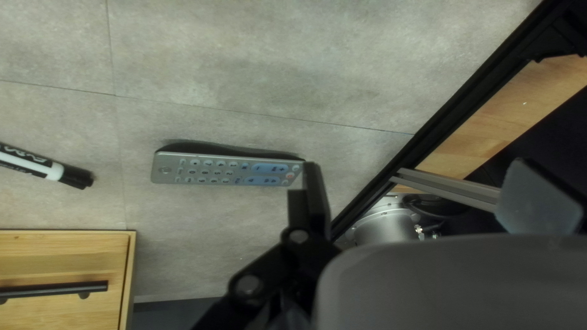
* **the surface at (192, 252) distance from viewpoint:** 546 mm
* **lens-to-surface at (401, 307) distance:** 70 mm
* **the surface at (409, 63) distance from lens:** 282 mm
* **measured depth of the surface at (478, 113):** 358 mm
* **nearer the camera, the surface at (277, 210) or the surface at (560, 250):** the surface at (560, 250)
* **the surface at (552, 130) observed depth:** 379 mm
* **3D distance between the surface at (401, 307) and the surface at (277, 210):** 401 mm
